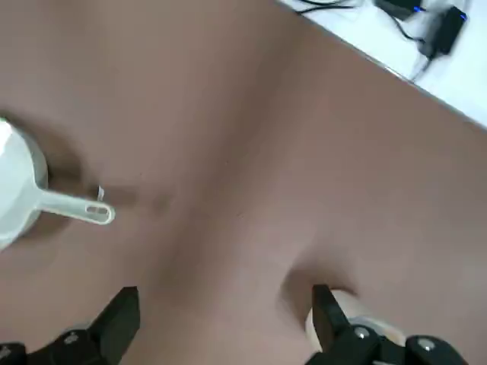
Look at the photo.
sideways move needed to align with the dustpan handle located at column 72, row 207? 28.5 cm left
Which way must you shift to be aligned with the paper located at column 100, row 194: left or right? Left
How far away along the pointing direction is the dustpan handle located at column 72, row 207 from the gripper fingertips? 34.1 cm
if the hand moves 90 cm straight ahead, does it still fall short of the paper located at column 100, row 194 No
